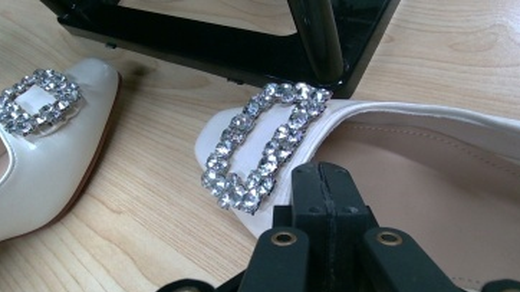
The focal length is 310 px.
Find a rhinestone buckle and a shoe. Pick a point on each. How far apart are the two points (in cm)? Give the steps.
Rhinestone buckle: at (23, 124), depth: about 16.4 cm
Shoe: at (48, 112), depth: about 16.7 cm
Difference in the image plane: about 1.2 cm
Depth difference = 16.7 - 16.4 = 0.3 cm
Straight-line distance = sqrt(difference in the image plane^2 + depth difference^2) = sqrt(1.2^2 + 0.3^2) = 1.2 cm
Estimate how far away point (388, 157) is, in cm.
13.1
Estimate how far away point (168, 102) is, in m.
0.20
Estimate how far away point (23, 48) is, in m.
0.29
